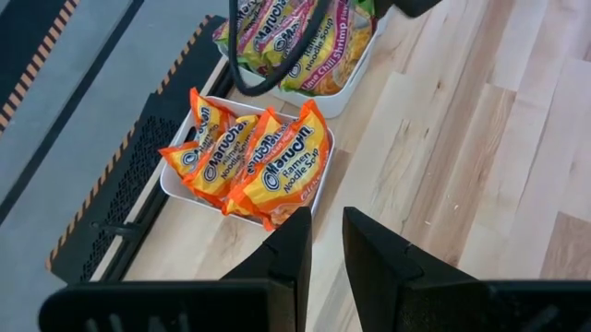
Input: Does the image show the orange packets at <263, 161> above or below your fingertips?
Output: above
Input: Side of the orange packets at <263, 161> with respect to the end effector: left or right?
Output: left
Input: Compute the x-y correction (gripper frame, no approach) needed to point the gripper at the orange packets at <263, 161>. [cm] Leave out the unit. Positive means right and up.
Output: (-4.7, -4.4)
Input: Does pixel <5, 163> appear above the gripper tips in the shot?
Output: yes
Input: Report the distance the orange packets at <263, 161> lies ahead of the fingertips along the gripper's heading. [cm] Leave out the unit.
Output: 19.8
